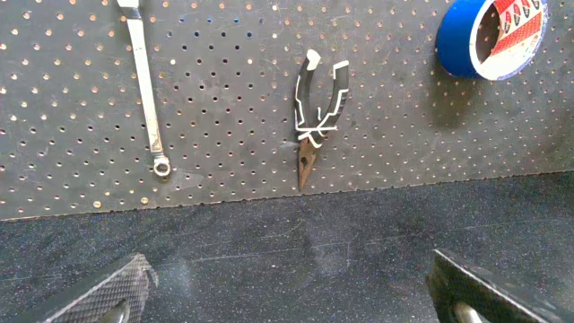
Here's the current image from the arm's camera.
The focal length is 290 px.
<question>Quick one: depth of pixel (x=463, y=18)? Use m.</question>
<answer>I'd say 0.301 meters.</answer>
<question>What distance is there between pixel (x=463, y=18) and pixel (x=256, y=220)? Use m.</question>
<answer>Straight line: 0.312 meters.</answer>
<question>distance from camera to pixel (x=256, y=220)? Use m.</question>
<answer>It's 0.342 meters away.</answer>
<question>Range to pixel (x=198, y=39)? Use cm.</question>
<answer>Roughly 28.3 centimeters from the viewpoint.</answer>
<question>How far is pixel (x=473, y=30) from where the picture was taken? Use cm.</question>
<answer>It's 29.0 centimeters away.</answer>
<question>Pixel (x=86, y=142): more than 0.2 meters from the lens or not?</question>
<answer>Yes.</answer>
